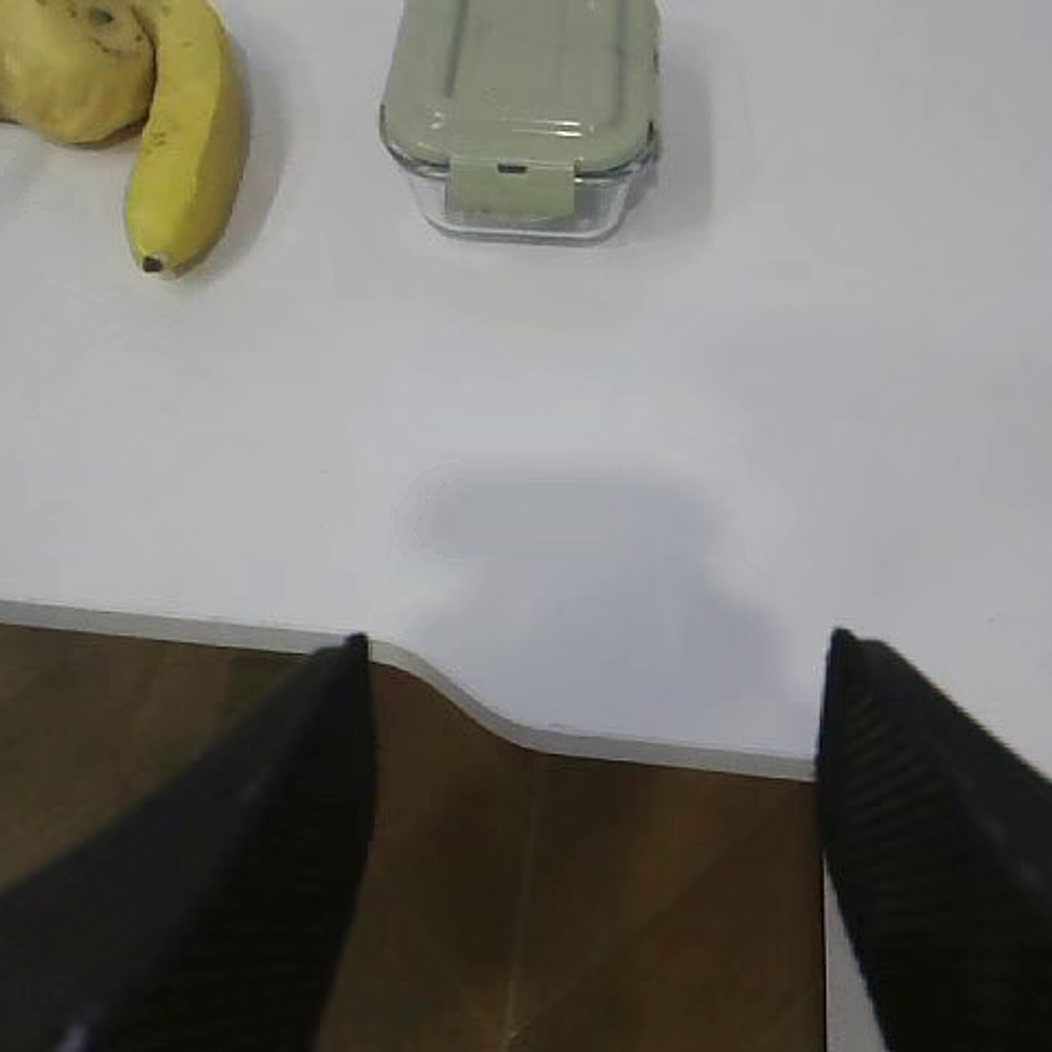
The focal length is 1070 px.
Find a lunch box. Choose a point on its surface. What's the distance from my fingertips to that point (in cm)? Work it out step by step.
Where the fingertips would meet: pixel (595, 711), depth ~ 12.1 cm
Lunch box: pixel (524, 110), depth ~ 38.6 cm
Forward = object depth - fingertip depth = 38.6 - 12.1 = 26.5 cm
Right of the fingertips ~ -2.8 cm
Down from the fingertips ~ -16.0 cm
Straight-line distance = sqrt(forward**2 + right**2 + down**2) = sqrt(26.5**2 + (-2.8)**2 + (-16.0)**2) = 31.1 cm
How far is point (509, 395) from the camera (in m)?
0.39
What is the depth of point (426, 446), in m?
0.38
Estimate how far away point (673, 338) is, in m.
0.42
